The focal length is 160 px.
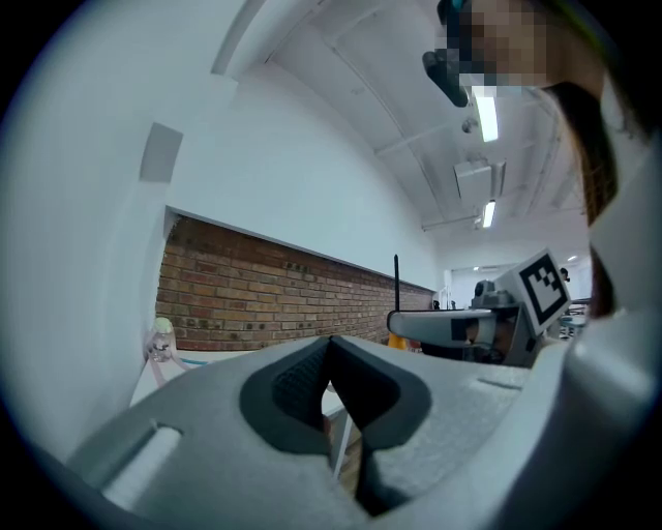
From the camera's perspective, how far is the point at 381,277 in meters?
1.985

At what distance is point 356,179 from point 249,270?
52.93 inches

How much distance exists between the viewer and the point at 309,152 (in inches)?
42.39

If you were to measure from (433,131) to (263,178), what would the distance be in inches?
87.45

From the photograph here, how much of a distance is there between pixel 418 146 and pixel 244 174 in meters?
2.558

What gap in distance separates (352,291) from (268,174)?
1.227 meters

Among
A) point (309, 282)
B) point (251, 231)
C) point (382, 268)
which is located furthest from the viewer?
point (382, 268)

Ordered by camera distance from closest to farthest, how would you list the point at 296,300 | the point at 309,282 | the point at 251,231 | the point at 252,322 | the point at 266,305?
1. the point at 251,231
2. the point at 252,322
3. the point at 266,305
4. the point at 296,300
5. the point at 309,282

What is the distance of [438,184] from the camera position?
2.611 m

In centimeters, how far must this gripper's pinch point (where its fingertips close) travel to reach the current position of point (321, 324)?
120.1

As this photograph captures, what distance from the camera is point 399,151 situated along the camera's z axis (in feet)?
6.395

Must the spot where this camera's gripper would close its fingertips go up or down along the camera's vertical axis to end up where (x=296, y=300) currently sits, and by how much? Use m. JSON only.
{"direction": "down", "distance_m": 0.216}

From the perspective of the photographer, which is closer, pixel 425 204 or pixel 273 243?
pixel 273 243

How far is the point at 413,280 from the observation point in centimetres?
258.0

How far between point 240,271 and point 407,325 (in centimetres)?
91.1

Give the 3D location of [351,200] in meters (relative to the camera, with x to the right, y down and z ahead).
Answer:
(0.197, -0.591, 1.404)

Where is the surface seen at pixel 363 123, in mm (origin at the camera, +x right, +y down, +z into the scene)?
(435, -1817, 1614)

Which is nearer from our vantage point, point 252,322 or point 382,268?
point 252,322

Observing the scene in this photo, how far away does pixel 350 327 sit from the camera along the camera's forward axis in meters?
1.476

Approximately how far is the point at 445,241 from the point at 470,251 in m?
0.880

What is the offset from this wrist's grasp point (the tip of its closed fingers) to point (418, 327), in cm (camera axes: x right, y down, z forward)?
(8.1, 1.2, 2.9)

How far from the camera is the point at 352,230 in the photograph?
1.369m

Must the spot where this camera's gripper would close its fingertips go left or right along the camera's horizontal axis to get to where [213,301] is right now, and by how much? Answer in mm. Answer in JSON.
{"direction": "left", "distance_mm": 634}

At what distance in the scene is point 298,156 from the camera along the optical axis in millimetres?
994

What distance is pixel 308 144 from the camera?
107.2cm

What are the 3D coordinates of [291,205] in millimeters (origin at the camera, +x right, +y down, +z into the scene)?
(-246, -364, 938)

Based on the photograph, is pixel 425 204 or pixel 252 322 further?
pixel 425 204
